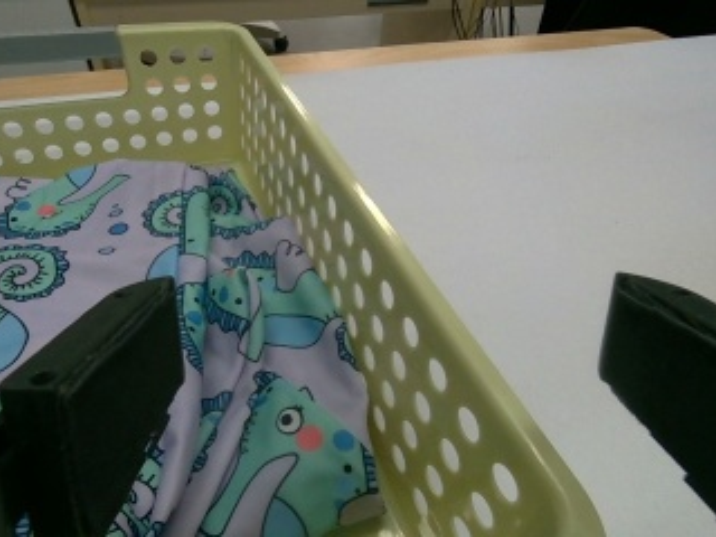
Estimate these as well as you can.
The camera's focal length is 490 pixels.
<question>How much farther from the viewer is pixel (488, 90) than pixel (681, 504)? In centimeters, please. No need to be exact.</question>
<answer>Around 25 cm</answer>
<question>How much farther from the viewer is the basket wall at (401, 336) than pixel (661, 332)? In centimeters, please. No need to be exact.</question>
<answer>Around 6 cm</answer>
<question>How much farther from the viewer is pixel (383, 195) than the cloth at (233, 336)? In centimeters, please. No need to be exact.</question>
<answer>Around 12 cm</answer>
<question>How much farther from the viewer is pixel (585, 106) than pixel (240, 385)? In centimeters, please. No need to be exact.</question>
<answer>Around 25 cm</answer>
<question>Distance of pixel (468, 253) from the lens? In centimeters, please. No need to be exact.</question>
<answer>Around 27 cm</answer>
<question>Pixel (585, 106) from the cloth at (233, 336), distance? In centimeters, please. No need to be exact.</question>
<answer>Around 38 cm</answer>
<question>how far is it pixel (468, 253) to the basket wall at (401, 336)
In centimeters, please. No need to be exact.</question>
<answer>Around 14 cm</answer>
